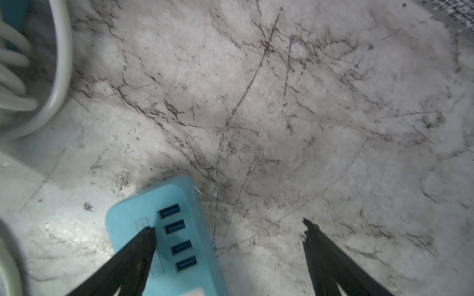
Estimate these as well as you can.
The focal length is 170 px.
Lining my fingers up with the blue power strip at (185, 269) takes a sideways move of 32 mm to the left.
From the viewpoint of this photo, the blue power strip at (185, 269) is 99 mm away.
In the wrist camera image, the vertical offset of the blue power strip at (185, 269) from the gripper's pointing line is 19 mm down.
